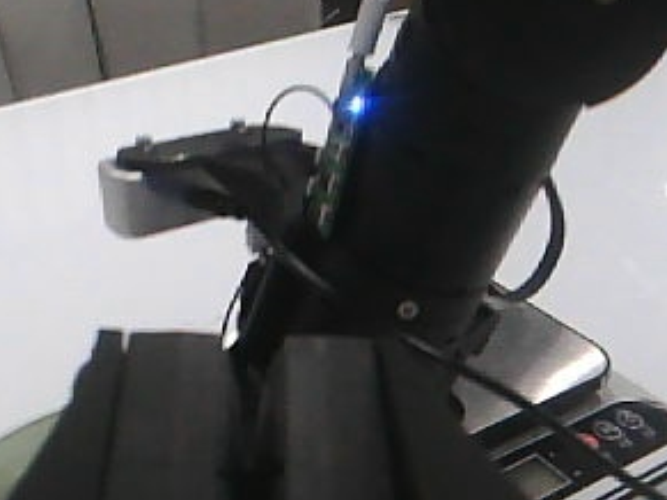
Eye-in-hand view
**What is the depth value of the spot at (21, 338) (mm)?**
629 millimeters

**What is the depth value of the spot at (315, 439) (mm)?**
102 millimeters

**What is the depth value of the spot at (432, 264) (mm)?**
325 millimeters

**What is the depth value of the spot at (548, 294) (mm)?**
672 millimeters

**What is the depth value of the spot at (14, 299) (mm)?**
665 millimeters

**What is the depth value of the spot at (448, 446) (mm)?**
95 millimeters

